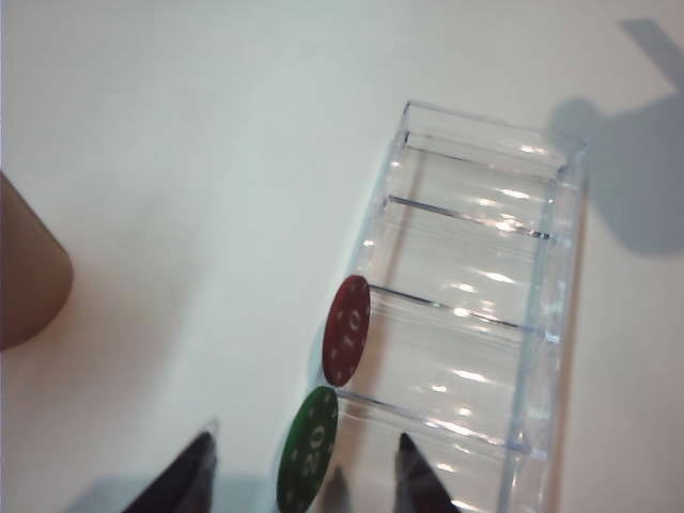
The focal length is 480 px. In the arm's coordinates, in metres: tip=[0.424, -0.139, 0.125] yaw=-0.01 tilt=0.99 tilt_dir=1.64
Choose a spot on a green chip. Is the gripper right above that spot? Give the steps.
Green chip: at (305, 459)
Spot straight below the gripper: (346, 477)
Offset right in the picture ~ -0.009 m
Offset up in the picture ~ 0.003 m
Picture right, in the arm's axes = (cos(yaw), sin(yaw)) = (cos(-0.01), sin(-0.01)) = (1.000, -0.010)
Picture up, in the arm's axes = (-sin(yaw), cos(yaw)) = (0.010, 1.000)
Move = offset right * picture right + offset up * picture up = -0.009 * (1.000, -0.010) + 0.003 * (0.010, 1.000) = (-0.009, 0.003) m
New position = tip + move = (0.424, -0.139) + (-0.009, 0.003) = (0.415, -0.136) m
Distance to move = sqrt((-0.009)**2 + 0.003**2) = 0.009 m
Lined up (within 0.02 m)? 0.009 < 0.02, so yes
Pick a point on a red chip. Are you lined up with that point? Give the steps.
Red chip: at (350, 309)
Spot straight below the gripper: (346, 477)
Offset right in the picture ~ 0.004 m
Offset up in the picture ~ 0.048 m
Picture right, in the arm's axes = (cos(yaw), sin(yaw)) = (cos(-0.01), sin(-0.01)) = (1.000, -0.010)
Picture up, in the arm's axes = (-sin(yaw), cos(yaw)) = (0.010, 1.000)
Move = offset right * picture right + offset up * picture up = 0.004 * (1.000, -0.010) + 0.048 * (0.010, 1.000) = (0.004, 0.048) m
New position = tip + move = (0.424, -0.139) + (0.004, 0.048) = (0.428, -0.091) m
Distance to move = sqrt(0.004**2 + 0.048**2) = 0.048 m
Lined up (within 0.02 m)? 0.048 >= 0.02, so no
